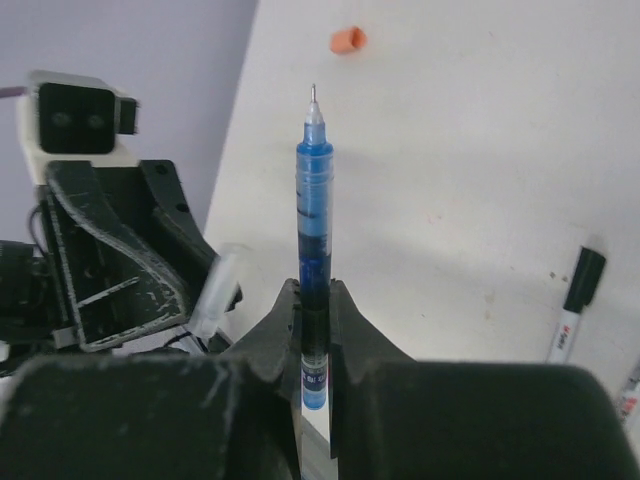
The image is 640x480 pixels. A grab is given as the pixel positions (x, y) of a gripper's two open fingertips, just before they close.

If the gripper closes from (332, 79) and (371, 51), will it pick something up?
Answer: No

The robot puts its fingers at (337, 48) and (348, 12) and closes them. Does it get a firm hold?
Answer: No

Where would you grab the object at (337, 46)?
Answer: [[329, 55], [370, 31]]

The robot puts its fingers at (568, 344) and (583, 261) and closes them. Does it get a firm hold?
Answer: No

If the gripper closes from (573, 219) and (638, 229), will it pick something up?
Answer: No

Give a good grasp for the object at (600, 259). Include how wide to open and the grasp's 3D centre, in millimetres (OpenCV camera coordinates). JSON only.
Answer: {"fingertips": [[550, 295], [610, 313]], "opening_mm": 35, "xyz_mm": [163, 39, 244]}

